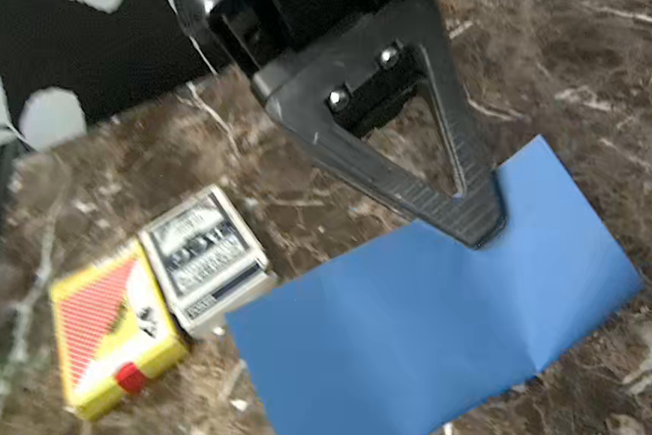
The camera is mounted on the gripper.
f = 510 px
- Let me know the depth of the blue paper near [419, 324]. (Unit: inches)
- 6.1 inches.
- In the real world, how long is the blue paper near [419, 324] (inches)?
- 4.5 inches.
